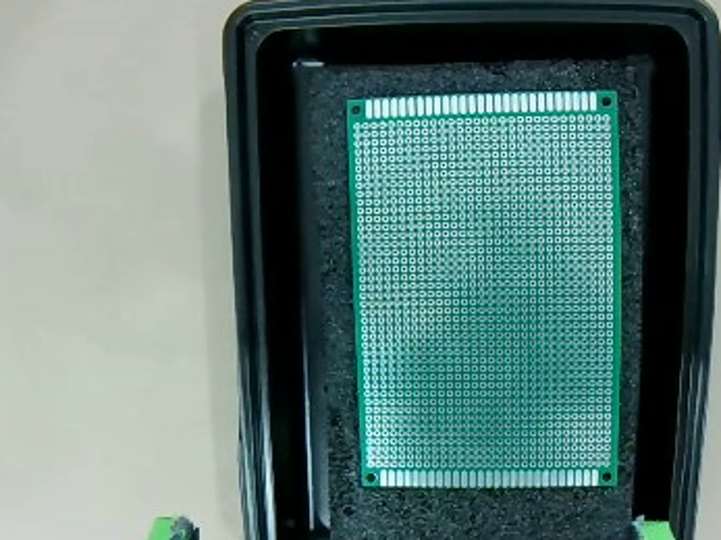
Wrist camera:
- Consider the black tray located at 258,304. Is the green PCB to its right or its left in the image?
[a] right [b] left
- a
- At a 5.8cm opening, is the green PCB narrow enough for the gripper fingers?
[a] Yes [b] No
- b
